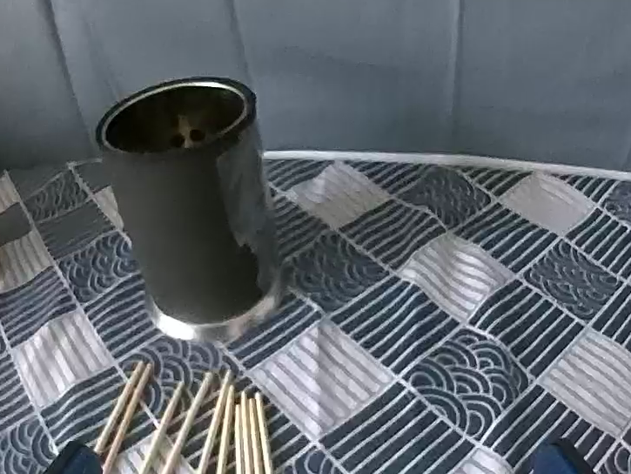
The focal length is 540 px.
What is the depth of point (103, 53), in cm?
49.2
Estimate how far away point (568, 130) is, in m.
0.485
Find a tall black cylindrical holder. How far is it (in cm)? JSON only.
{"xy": [190, 221], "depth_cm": 33.3}
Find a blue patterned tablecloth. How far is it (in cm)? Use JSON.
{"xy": [531, 377], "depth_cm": 36.4}
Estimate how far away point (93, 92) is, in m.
0.529
